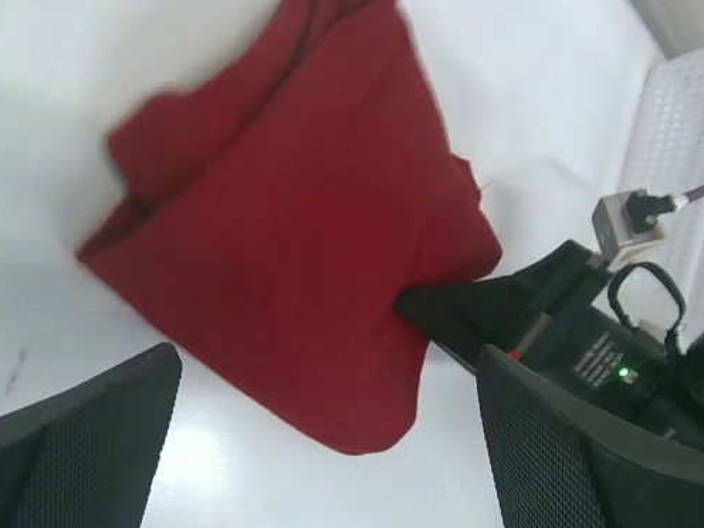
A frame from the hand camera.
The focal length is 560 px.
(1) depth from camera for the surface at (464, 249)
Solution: 401 millimetres
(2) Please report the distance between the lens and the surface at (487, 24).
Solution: 422 millimetres
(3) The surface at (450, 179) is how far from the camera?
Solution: 376 millimetres
